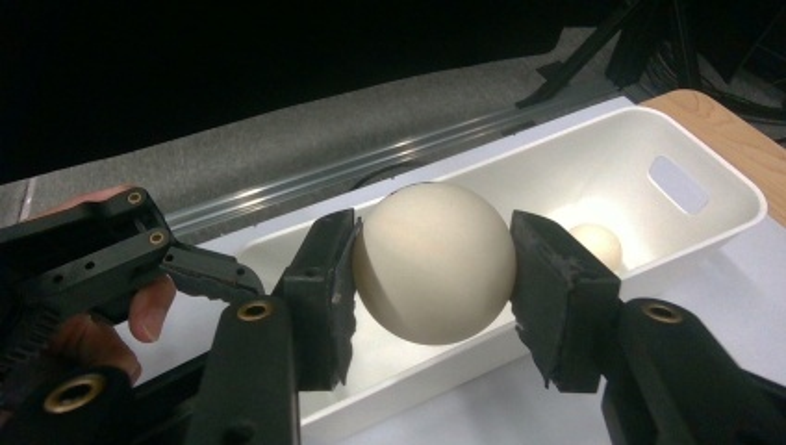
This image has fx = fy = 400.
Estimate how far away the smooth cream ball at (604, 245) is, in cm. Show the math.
Real span ≈ 3.1 cm
Opposite edges: (582, 225), (619, 258)
Span in the image = √((619 - 582)² + (258 - 225)²) = 50 px
Distance from the camera = focal length · real span / span in the image = 400 · 3.1 / 50 = 24.8 cm
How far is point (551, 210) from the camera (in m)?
0.315
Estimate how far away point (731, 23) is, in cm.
103.0
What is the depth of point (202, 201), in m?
1.228
